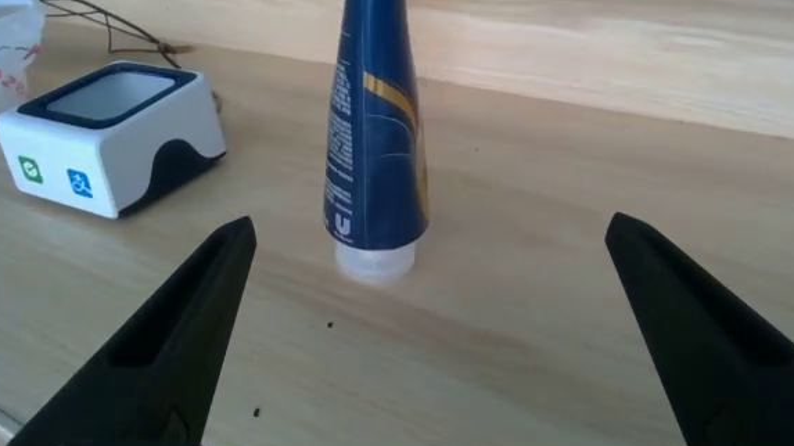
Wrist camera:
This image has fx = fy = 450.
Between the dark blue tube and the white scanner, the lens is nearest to the dark blue tube.
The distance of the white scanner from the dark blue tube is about 7.3 in.
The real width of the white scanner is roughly 5.9 in.
